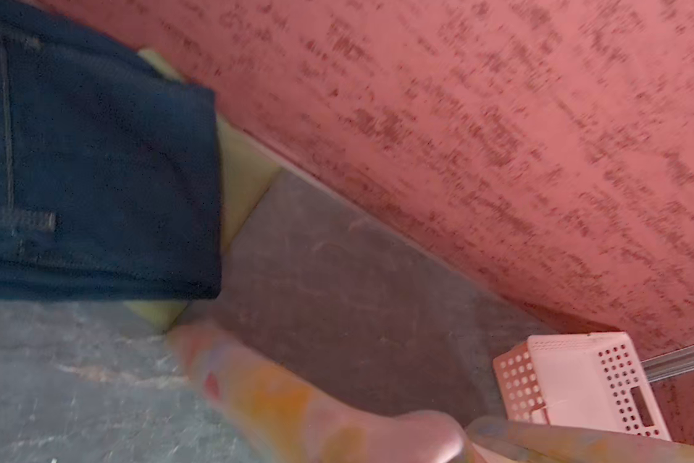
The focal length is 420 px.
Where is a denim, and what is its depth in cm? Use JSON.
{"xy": [24, 168], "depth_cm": 30.3}
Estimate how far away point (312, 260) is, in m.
0.514
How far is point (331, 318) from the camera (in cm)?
49.9
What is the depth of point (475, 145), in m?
0.522
